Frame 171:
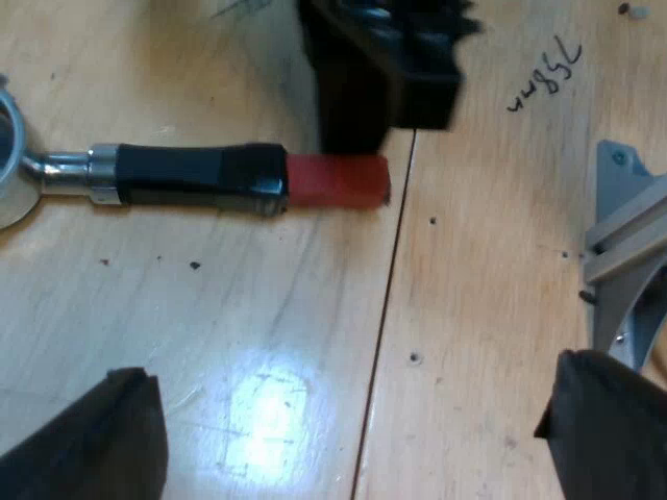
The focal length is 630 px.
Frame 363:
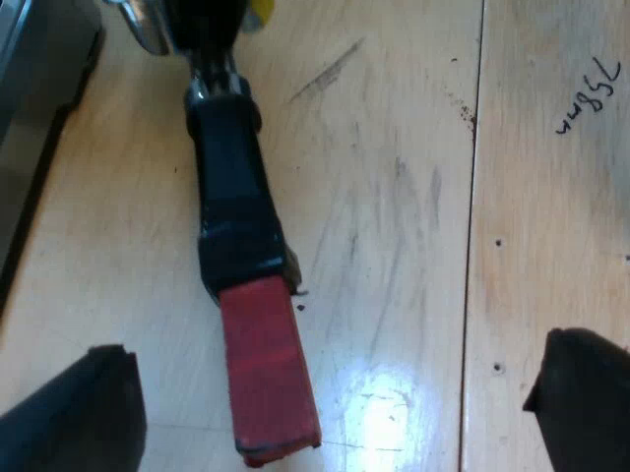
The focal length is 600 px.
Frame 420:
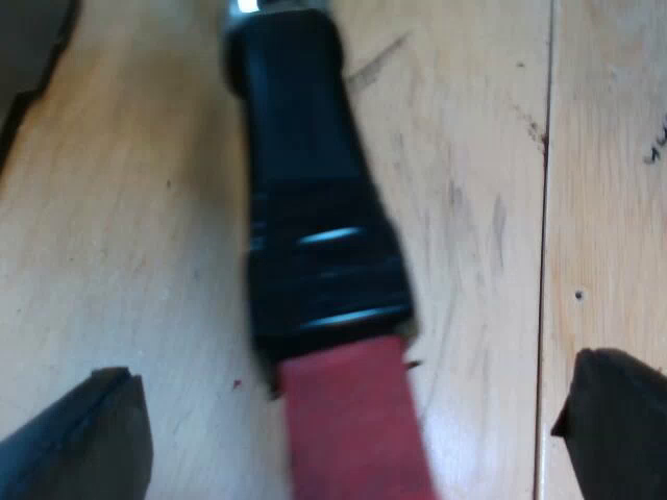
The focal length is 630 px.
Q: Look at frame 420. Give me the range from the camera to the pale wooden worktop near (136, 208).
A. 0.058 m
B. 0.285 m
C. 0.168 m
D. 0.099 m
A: B. 0.285 m
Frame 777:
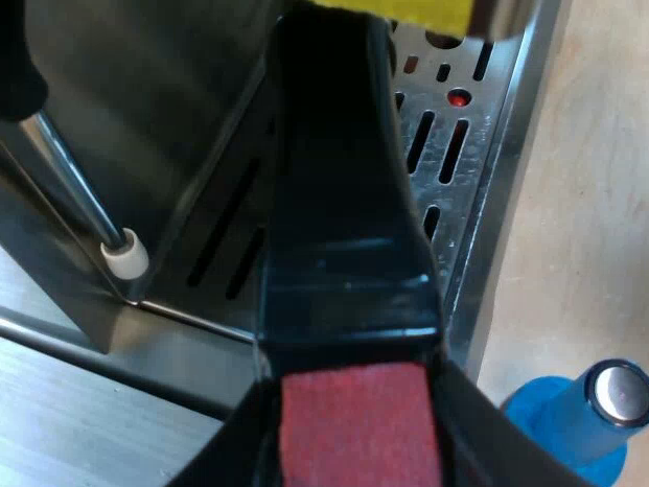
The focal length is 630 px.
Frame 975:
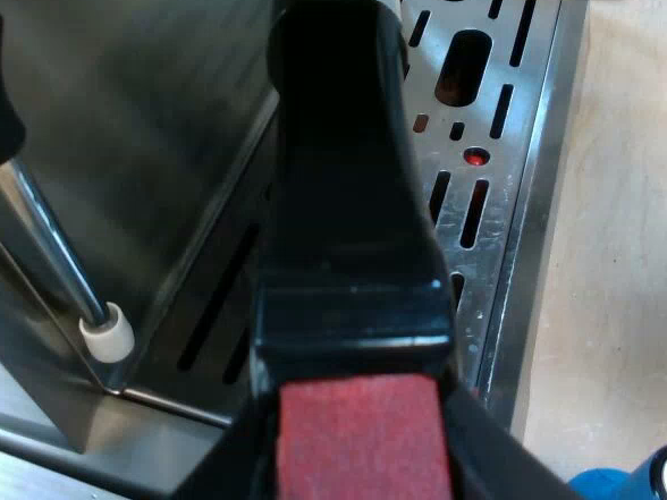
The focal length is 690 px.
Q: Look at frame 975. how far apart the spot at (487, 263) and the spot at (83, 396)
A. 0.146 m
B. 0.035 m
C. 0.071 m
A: A. 0.146 m
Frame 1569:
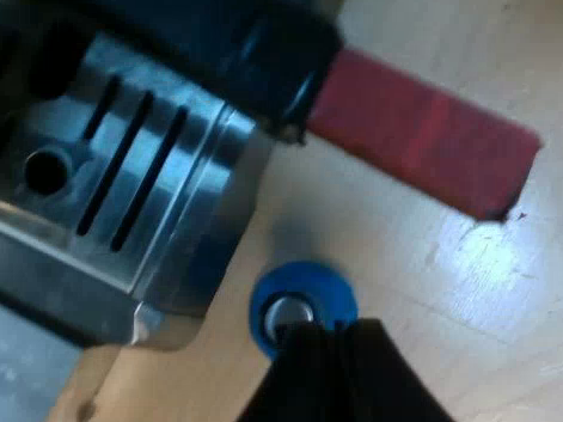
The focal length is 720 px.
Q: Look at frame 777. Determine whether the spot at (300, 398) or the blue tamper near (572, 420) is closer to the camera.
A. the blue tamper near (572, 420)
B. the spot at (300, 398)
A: B. the spot at (300, 398)
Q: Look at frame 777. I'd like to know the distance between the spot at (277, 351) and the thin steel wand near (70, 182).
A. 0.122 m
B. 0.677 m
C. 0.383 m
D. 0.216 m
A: A. 0.122 m
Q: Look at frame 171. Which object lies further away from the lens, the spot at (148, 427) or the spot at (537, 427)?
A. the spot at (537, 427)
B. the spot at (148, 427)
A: A. the spot at (537, 427)
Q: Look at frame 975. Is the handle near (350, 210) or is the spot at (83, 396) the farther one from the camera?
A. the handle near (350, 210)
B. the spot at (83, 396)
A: B. the spot at (83, 396)
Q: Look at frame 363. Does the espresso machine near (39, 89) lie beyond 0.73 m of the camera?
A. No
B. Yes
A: A. No
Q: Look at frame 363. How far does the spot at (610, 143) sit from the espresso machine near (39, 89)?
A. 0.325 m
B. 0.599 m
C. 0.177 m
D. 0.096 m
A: A. 0.325 m
